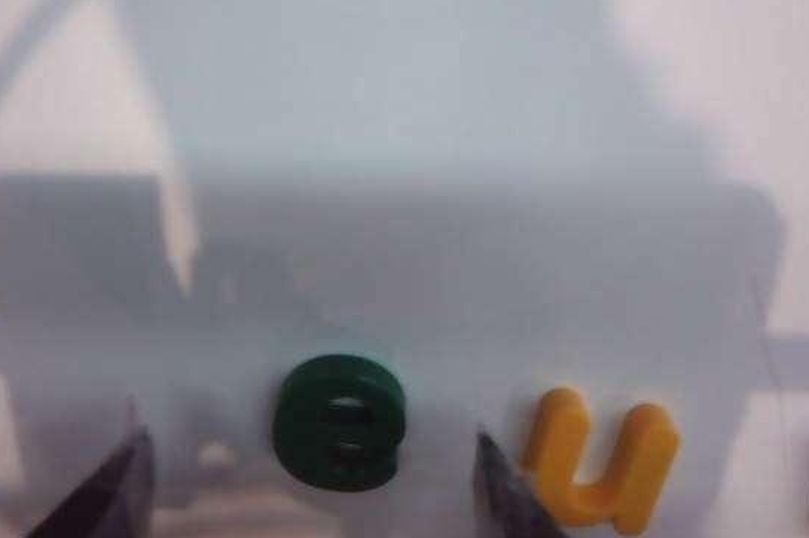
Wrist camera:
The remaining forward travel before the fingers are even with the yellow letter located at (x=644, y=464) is 12 mm.
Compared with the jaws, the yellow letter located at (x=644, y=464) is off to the right.
